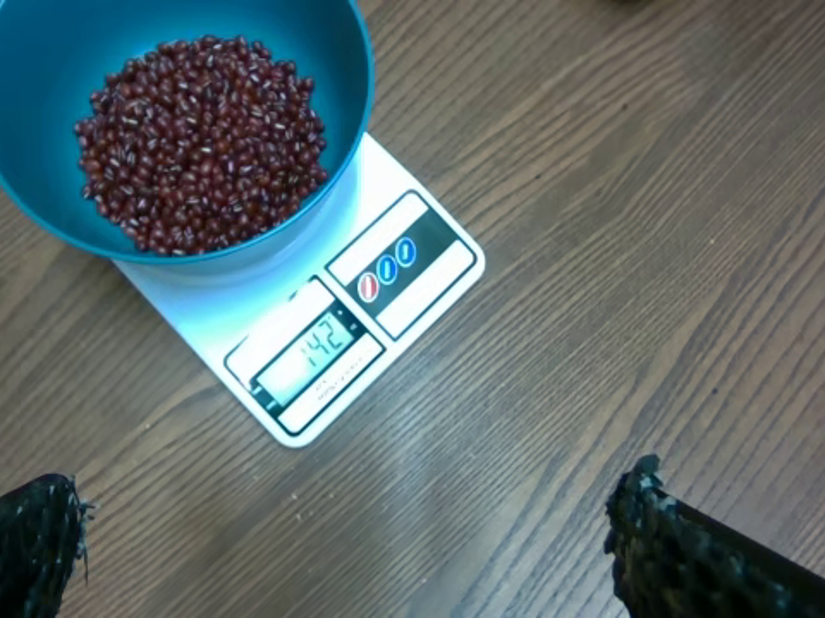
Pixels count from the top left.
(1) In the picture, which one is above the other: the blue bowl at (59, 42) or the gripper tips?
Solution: the blue bowl at (59, 42)
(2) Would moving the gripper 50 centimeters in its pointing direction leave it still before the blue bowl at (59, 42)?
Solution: no
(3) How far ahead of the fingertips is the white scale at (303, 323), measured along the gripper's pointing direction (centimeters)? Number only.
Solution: 19.3
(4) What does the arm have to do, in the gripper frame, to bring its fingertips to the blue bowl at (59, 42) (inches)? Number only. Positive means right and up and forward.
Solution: -5.5, 2.8, 8.8
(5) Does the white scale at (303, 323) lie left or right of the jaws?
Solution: left
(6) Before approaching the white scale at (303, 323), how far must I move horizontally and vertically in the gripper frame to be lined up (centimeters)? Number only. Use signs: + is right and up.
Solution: -2.6, -6.4
